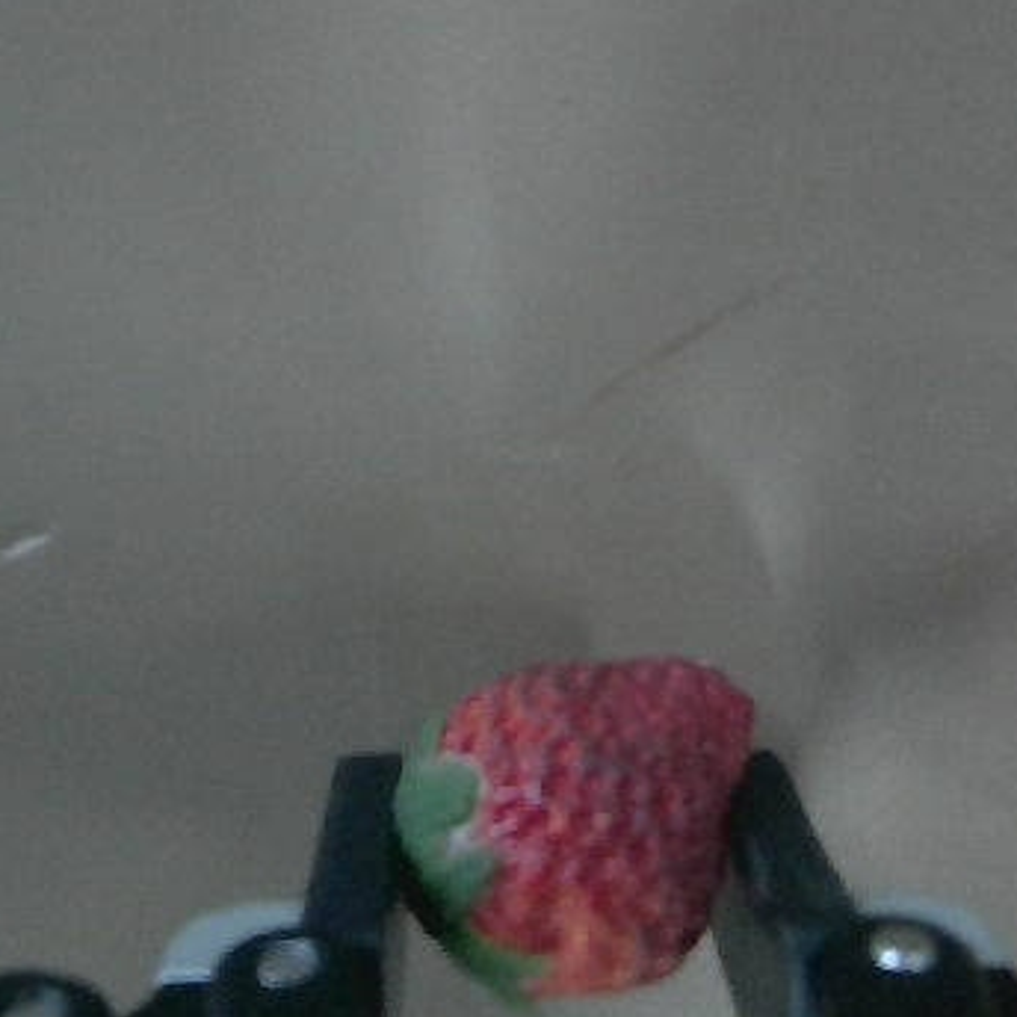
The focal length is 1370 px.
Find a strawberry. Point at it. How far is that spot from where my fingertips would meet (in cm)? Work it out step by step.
Where the fingertips would meet: pixel (555, 839), depth ≈ 16.0 cm
Strawberry: pixel (560, 811), depth ≈ 13.1 cm
Ahead = object depth − fingertip depth = 13.1 − 16.0 = -2.9 cm
Right of the fingertips ≈ -0.2 cm
Down from the fingertips ≈ -1.3 cm
Total distance = √(ahead² + right² + down²) = √((-2.9)² + (-0.2)² + (-1.3)²) = 3.2 cm
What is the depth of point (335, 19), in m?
0.14
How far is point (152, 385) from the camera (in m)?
0.15
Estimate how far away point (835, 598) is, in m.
0.15
